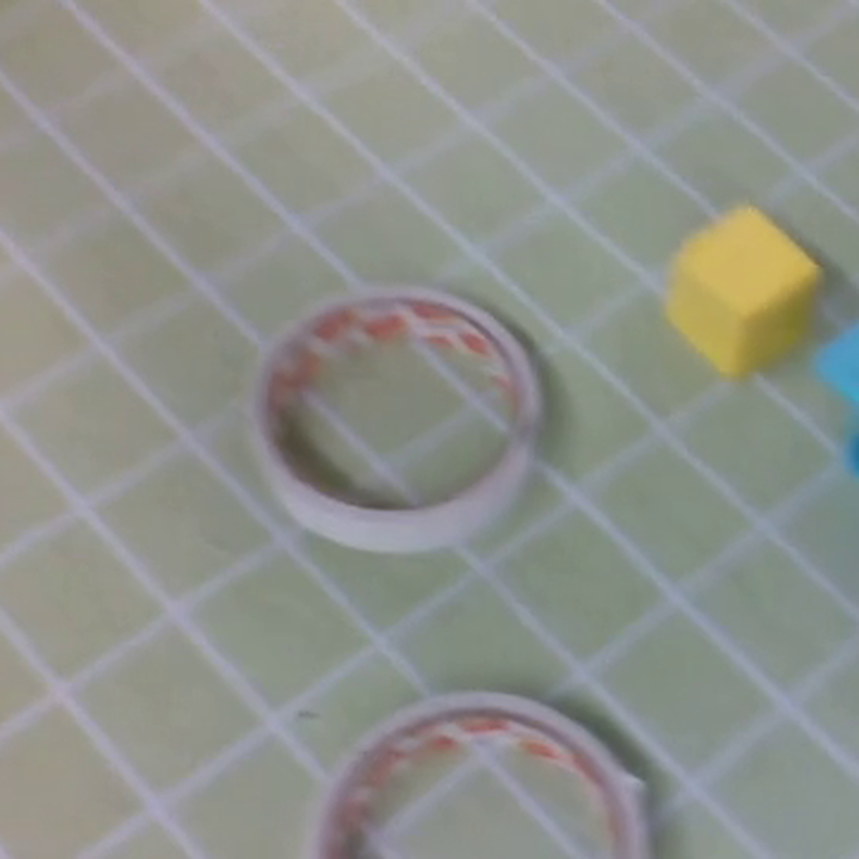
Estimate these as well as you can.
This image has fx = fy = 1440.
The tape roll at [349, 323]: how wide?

about 3.5 in

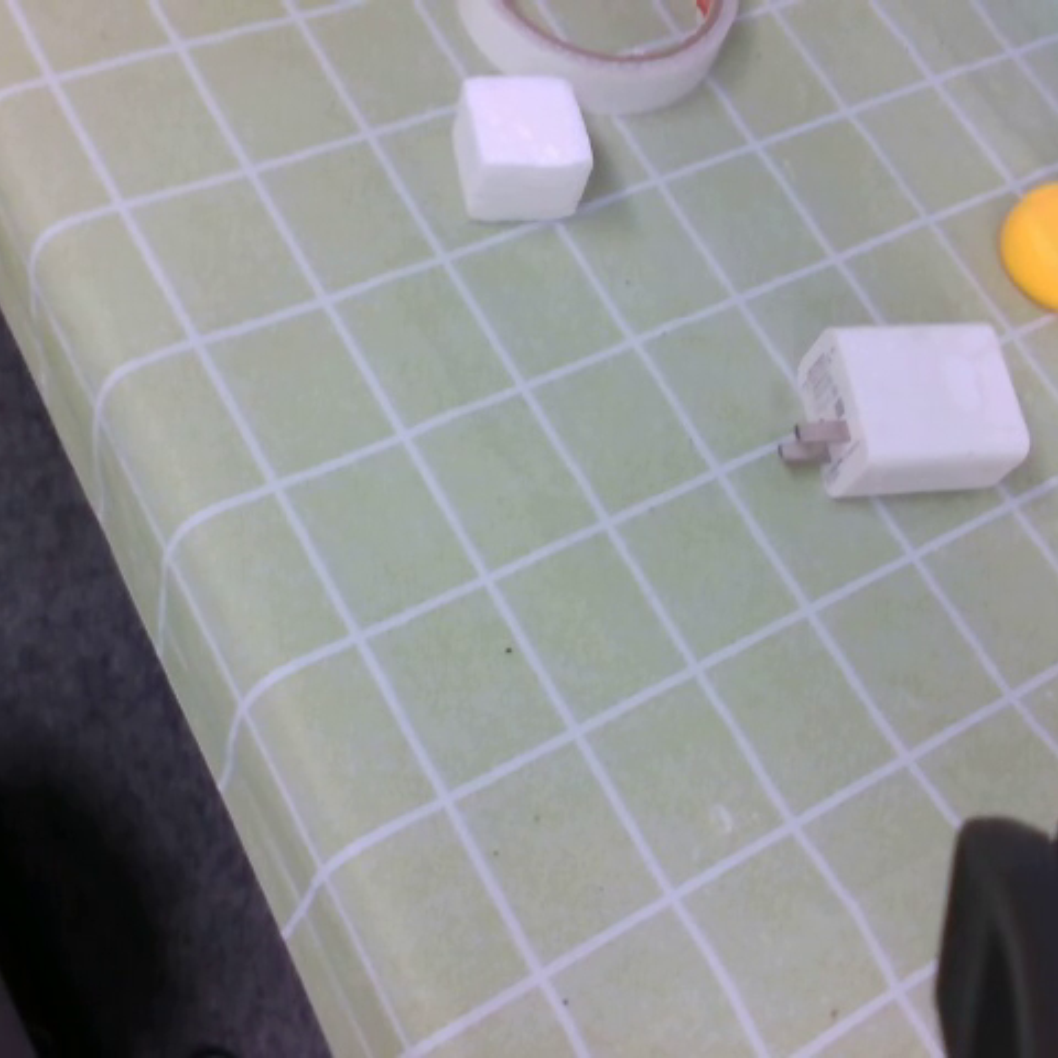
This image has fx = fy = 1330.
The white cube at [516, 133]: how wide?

about 1.6 in

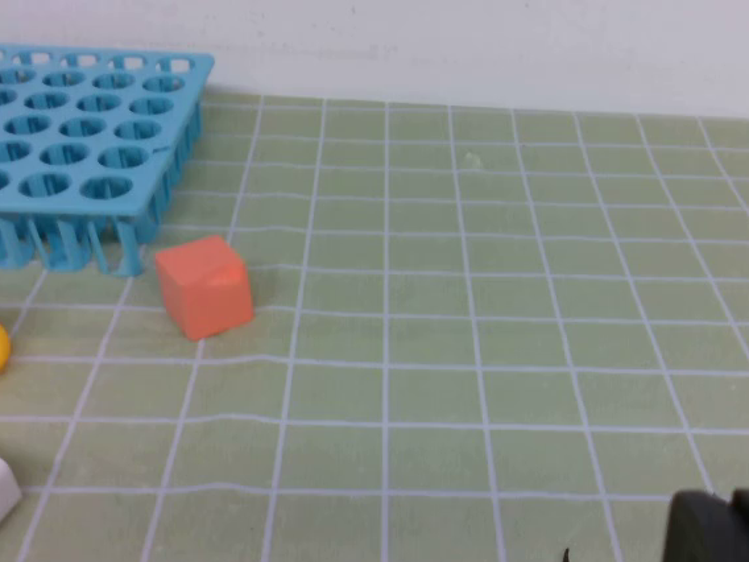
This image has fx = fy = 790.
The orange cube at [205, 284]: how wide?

about 1.8 in

